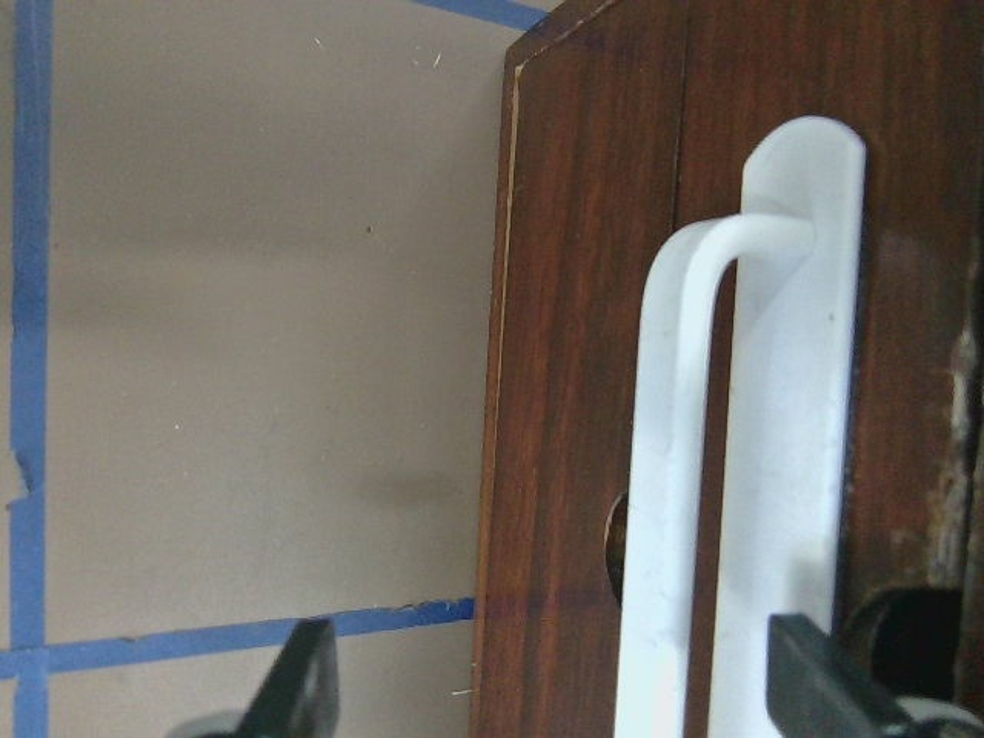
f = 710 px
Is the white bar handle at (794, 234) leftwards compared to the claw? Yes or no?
No.

